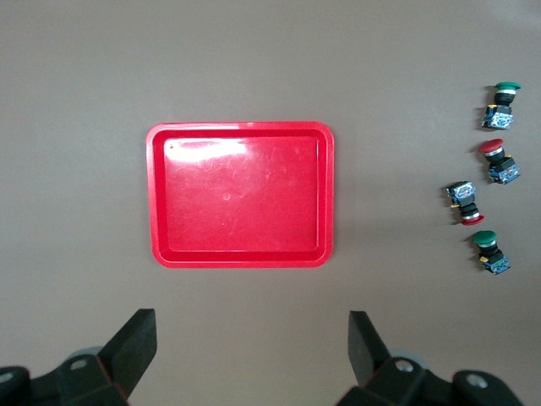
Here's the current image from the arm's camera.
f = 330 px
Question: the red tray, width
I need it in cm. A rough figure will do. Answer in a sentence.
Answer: The red tray is approximately 33 centimeters in width.

